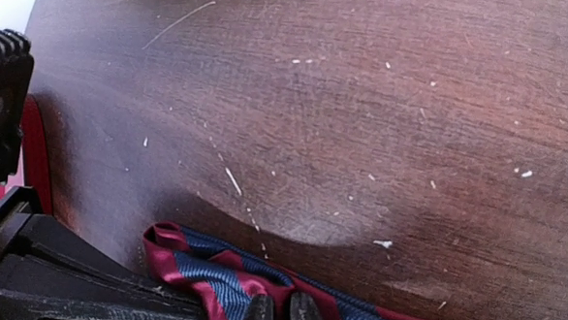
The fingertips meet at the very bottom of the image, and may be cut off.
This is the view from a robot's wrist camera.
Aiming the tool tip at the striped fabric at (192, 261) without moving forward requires 3.2 cm to the left and 0.0 cm up.
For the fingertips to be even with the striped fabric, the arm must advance 1.9 cm.
